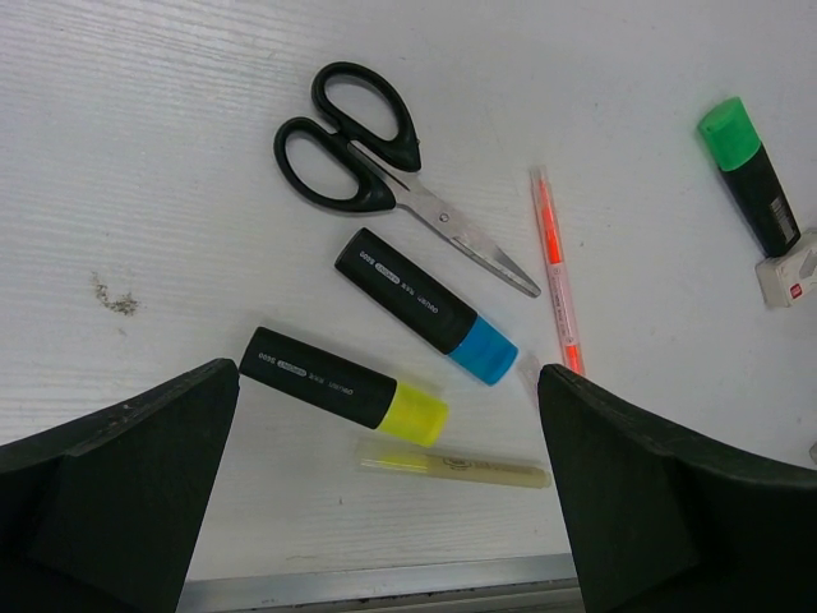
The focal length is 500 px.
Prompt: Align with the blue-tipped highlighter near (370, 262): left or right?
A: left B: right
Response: A: left

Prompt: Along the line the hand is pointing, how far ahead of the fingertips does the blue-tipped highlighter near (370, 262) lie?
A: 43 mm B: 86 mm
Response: B: 86 mm

